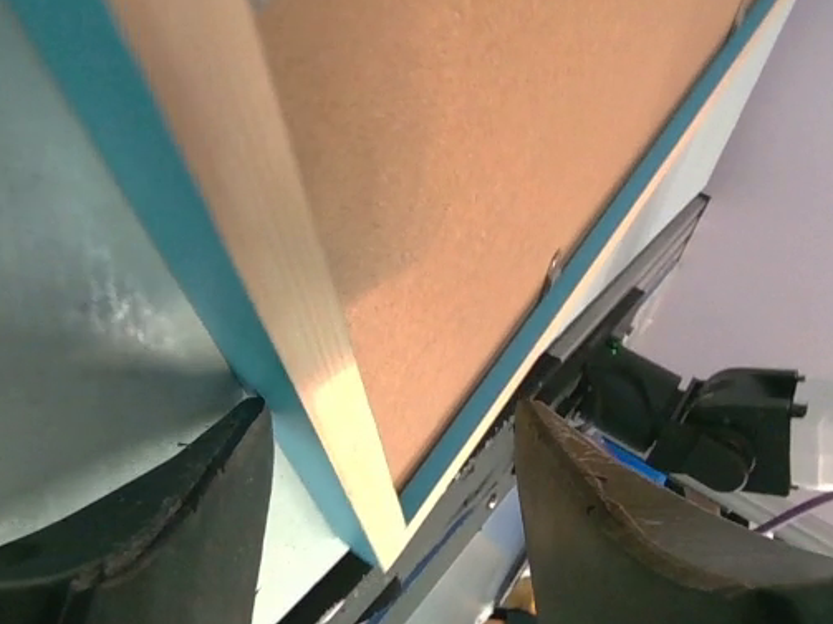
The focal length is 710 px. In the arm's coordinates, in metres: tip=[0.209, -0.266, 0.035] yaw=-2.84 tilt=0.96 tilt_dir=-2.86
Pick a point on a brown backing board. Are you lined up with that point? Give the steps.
Brown backing board: pixel (487, 57)
Going straight down, the gripper lands at: (341, 383)
Gap right in the image ≈ 0.068 m
Gap up in the image ≈ 0.042 m
Image right, in the arm's axes = (cos(yaw), sin(yaw)) = (cos(-2.84), sin(-2.84)) = (-0.955, -0.297)
Image up, in the arm's axes = (-sin(yaw), cos(yaw)) = (0.297, -0.955)
Move = gap right × image right + gap up × image up = 0.068 × (-0.955, -0.297) + 0.042 × (0.297, -0.955) = (-0.052, -0.060) m
New position = tip + move = (0.209, -0.266) + (-0.052, -0.060) = (0.157, -0.326) m
Distance to move = √((-0.052)² + (-0.060)²) = 0.079 m
Lined up (within 0.02 m)? 0.079 ≥ 0.02, so no
